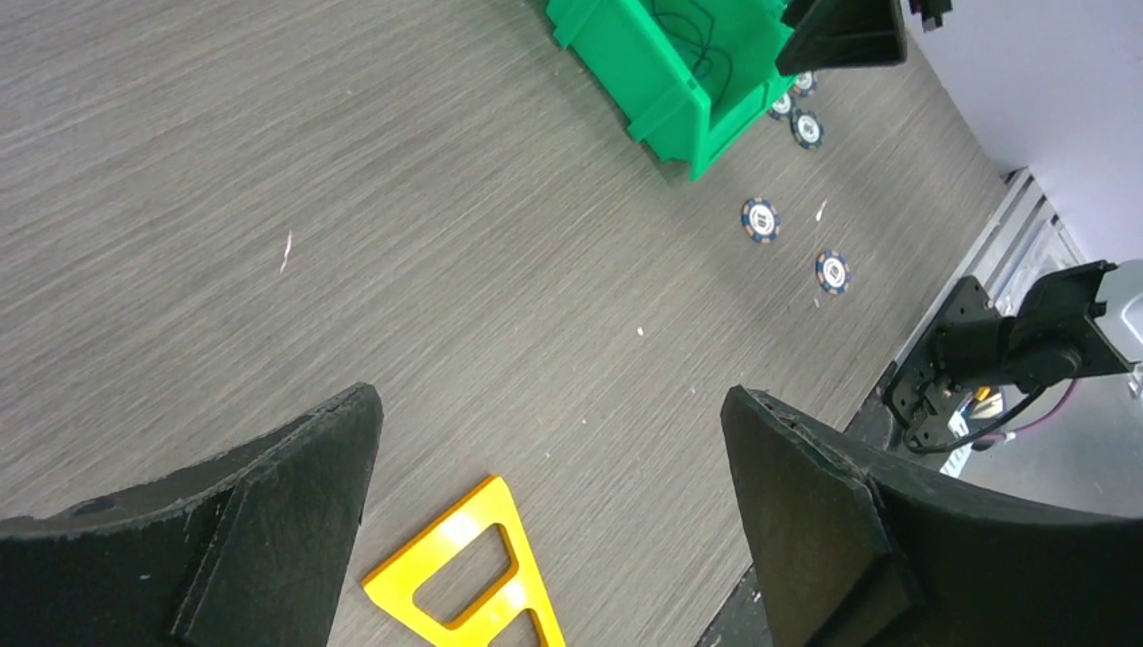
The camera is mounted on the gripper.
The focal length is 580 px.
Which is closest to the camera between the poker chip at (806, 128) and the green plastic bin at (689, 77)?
the green plastic bin
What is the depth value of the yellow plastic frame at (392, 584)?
approximately 32.0 cm
